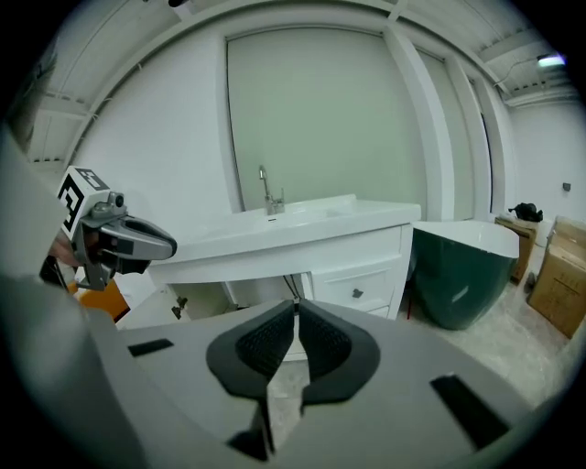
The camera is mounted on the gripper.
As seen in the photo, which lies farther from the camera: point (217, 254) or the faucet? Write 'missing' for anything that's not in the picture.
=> faucet
